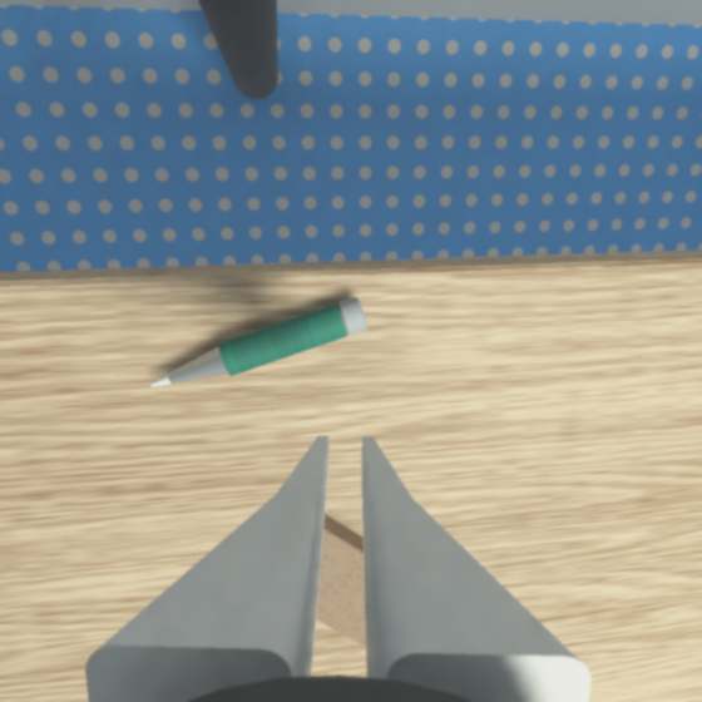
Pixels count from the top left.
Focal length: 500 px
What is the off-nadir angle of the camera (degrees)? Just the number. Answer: 19
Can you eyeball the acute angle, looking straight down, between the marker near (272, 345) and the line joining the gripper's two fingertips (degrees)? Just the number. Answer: 19
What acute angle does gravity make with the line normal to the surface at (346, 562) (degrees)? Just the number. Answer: 0
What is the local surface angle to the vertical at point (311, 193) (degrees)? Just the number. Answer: 90
